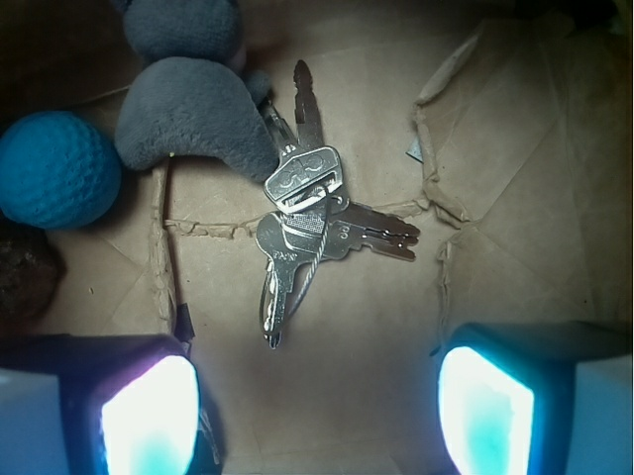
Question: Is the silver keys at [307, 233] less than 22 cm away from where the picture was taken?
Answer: yes

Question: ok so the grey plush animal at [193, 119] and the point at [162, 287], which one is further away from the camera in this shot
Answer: The point at [162, 287] is more distant.

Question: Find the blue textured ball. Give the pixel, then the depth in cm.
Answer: [54, 168], 9.5 cm

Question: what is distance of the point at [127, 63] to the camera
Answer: That's 12.4 cm.

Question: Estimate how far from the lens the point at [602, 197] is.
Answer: Estimated at 10.8 cm.

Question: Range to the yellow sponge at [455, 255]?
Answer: There isn't a yellow sponge in this view.

